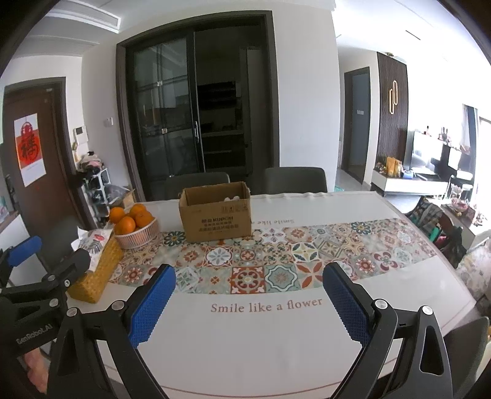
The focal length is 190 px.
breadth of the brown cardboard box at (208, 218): 23 cm
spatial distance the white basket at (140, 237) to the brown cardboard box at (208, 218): 28 cm
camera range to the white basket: 61 cm
